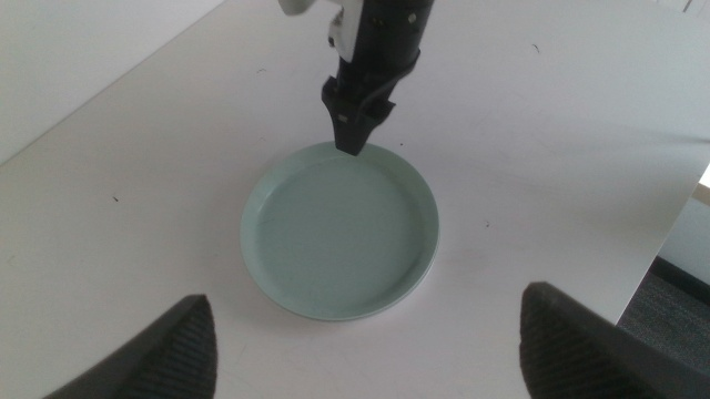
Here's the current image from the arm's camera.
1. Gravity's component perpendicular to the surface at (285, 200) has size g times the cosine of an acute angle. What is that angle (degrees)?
3
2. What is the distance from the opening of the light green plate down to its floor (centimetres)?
2
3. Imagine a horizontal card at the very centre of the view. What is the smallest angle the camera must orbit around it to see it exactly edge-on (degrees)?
55
